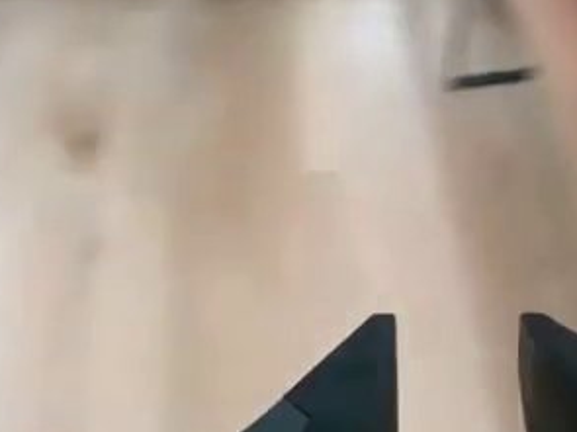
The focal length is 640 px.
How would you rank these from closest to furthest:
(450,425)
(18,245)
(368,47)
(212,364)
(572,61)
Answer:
(572,61), (450,425), (212,364), (18,245), (368,47)

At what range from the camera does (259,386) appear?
38.2 centimetres

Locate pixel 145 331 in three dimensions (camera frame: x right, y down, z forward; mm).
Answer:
(-85, 72, 410)

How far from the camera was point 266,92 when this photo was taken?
499 mm

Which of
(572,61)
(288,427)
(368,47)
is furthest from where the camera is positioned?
(368,47)

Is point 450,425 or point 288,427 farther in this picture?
point 450,425

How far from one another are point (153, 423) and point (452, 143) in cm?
27.2

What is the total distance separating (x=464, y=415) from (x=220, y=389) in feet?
0.475

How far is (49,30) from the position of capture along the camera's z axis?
560mm

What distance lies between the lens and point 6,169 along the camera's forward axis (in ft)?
1.610

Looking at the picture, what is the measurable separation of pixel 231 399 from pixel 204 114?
219 millimetres

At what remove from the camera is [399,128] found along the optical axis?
466mm

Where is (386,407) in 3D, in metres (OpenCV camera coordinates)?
(0.012, 0.024, 0.077)

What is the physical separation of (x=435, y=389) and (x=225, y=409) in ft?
0.403

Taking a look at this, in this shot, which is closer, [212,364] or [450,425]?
[450,425]

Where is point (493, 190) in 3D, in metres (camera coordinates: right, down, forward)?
(0.144, -0.018, 0.429)

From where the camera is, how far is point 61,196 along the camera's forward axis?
47.2 cm

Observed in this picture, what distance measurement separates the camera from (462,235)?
1.360 ft

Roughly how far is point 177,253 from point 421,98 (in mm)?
212

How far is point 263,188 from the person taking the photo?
45.4 cm

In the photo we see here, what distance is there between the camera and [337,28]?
52.6cm

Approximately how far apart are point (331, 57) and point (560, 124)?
264 mm
